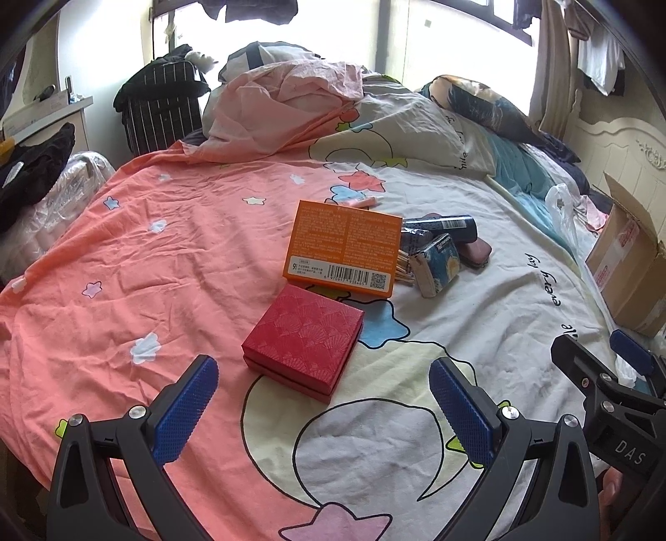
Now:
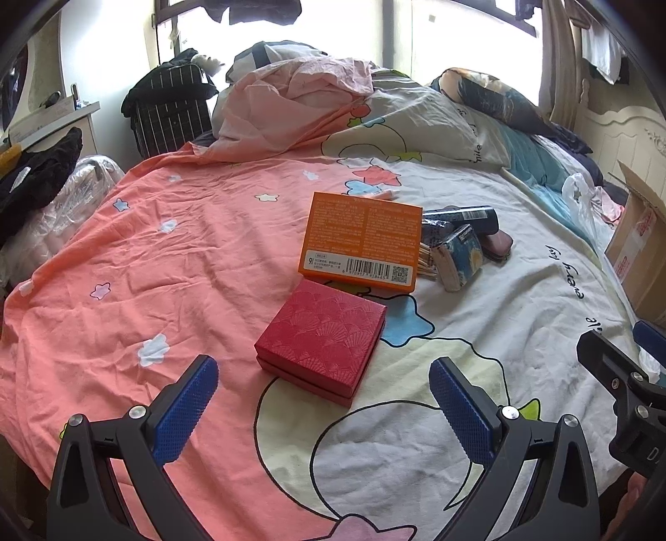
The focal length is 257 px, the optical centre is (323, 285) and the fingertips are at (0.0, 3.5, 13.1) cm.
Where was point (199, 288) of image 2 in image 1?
[188, 289]
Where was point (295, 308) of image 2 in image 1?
[279, 311]
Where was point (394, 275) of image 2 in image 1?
[373, 281]
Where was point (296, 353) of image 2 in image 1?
[280, 353]
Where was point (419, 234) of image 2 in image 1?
[398, 242]
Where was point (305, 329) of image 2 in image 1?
[288, 331]
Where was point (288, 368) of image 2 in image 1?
[272, 366]
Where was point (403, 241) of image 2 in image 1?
[382, 250]
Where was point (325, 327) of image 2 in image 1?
[306, 330]
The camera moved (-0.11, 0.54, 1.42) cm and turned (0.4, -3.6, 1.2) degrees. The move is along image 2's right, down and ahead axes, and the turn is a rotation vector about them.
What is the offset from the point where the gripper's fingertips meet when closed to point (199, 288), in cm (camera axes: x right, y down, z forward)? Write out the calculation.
Same point in image 1: (188, 289)
Lens distortion: too large to triangulate
Estimated depth: about 22.7 cm
Right of the camera: about -11.9 cm
Down from the camera: about 0.3 cm
Offset = (right, down, depth) - fingertips = (-11.9, 0.3, 22.7) - (0.0, 3.5, 13.1) = (-11.9, -3.2, 9.6) cm
Between the fingers? no
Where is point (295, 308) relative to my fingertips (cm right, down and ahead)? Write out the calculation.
Same point in image 1: (279, 311)
Lens distortion: small
With the camera's turn undone = (279, 311) rotated by (-0.4, 3.6, -1.2) degrees = (296, 313)
Shift in y = 313 - 308 = 5 px, too small to triangulate
Estimated depth: about 17.4 cm
Right of the camera = (x - centre x) * depth / focal length = (295 - 323) * 17.4 / 257 = -1.9 cm
Down from the camera = (y - centre y) * depth / focal length = (308 - 285) * 17.4 / 257 = 1.6 cm
Offset = (right, down, depth) - fingertips = (-1.9, 1.6, 17.4) - (0.0, 3.5, 13.1) = (-1.9, -1.9, 4.3) cm
Between the fingers? no
